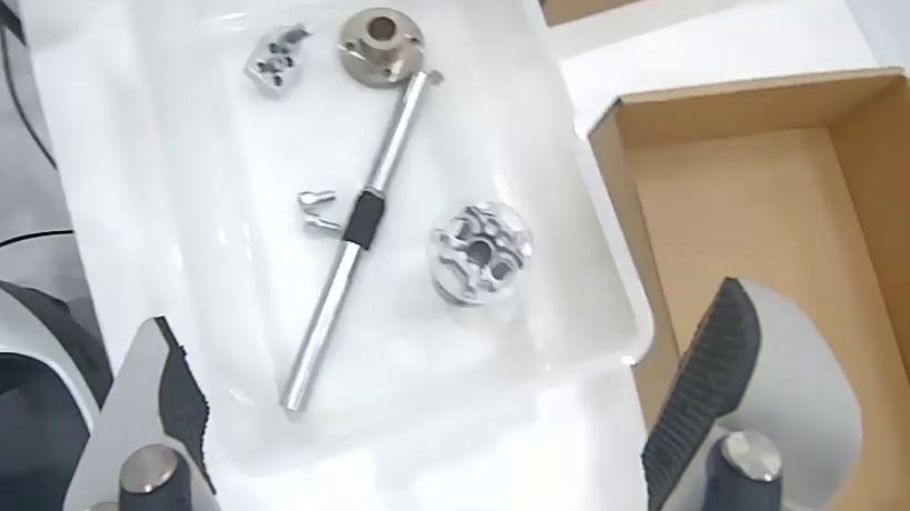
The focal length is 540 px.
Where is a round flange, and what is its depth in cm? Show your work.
Position in the image: (382, 44)
Opposite edges: (338, 47), (423, 47)
Apparent span = 423 - 338 = 85 px
True span ~ 5.5 cm
Depth = focal length * true span / apparent span = 540 * 5.5 / 85 = 34.9 cm
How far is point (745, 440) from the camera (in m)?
0.076
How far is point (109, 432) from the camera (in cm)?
8.8
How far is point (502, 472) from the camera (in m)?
0.311
